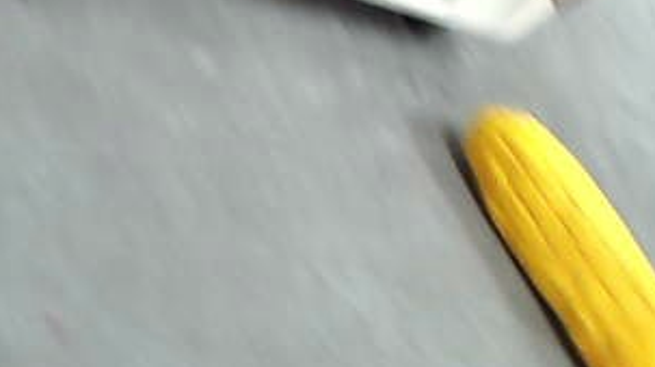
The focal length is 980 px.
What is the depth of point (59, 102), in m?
0.255
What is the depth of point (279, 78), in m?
0.339
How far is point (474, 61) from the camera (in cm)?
47.5
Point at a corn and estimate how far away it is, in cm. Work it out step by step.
Pixel: (643, 348)
Opposite edges: (538, 289), (628, 230)
Span in pixels = sqrt((628 - 538)**2 + (289 - 230)**2) = 108 px
True span ~ 4.2 cm
Distance from the camera = focal length * true span / span in pixels = 980 * 4.2 / 108 = 38.1 cm
